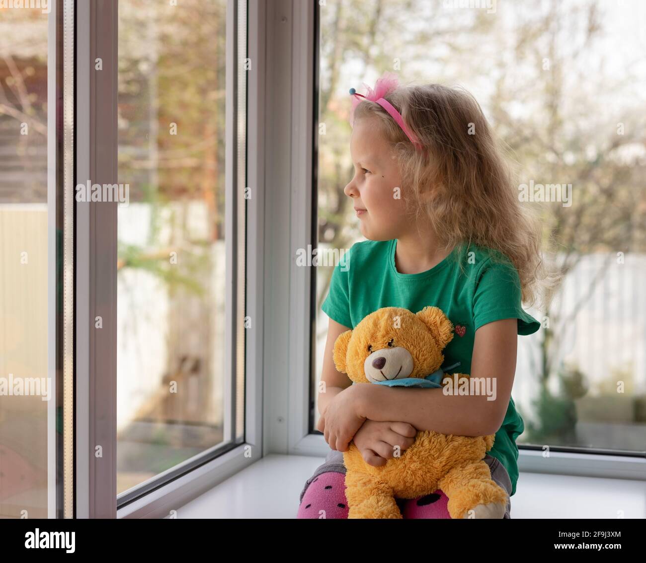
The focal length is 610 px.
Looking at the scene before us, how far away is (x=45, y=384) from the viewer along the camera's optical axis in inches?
34.9

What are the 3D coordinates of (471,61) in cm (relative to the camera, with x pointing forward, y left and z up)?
(144, -35, 52)

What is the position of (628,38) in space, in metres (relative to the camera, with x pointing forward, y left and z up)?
(1.35, -0.68, 0.54)

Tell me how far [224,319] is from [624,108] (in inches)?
41.0

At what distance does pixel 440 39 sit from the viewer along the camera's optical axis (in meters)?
1.45

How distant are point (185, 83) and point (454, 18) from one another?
4.12ft

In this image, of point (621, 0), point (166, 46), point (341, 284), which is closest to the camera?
point (341, 284)

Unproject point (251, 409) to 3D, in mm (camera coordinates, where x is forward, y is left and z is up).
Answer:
(1462, 173, -309)

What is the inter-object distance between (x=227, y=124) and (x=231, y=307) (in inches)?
17.1

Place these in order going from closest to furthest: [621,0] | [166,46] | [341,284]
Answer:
[341,284], [621,0], [166,46]

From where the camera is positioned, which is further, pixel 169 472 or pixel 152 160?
pixel 152 160

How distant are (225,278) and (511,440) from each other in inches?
29.5

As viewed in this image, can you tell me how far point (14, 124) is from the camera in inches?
33.4

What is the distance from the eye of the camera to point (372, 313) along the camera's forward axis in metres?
0.94

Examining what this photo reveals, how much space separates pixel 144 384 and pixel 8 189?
56.5 inches

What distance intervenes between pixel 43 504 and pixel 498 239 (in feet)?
2.69

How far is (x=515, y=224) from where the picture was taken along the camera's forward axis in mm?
1045

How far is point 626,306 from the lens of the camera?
141cm

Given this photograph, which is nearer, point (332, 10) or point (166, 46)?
point (332, 10)

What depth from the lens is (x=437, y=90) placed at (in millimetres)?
1032

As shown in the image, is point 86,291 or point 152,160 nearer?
point 86,291

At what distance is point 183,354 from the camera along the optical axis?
2.27 metres

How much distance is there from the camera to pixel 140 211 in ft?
7.00
